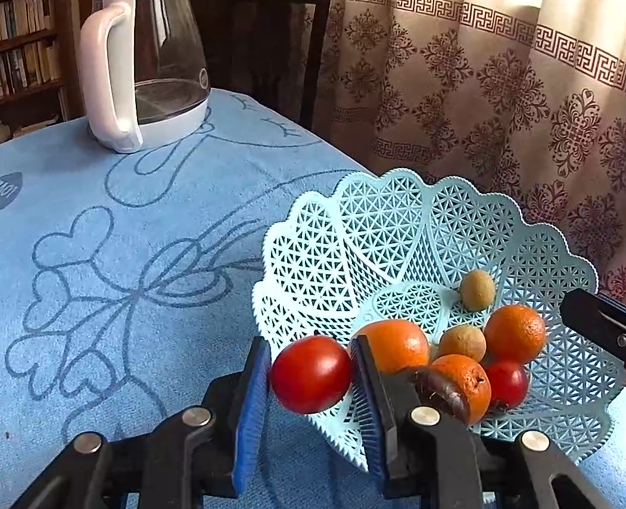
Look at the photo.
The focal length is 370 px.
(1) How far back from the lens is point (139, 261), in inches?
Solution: I'd estimate 9.1 in.
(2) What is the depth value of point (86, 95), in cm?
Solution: Its depth is about 25.3 cm.
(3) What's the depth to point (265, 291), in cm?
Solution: Maybe 16.5 cm.
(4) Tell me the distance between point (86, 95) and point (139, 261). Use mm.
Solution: Roughly 165 mm.
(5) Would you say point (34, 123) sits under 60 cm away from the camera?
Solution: no
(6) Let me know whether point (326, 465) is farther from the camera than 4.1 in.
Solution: yes
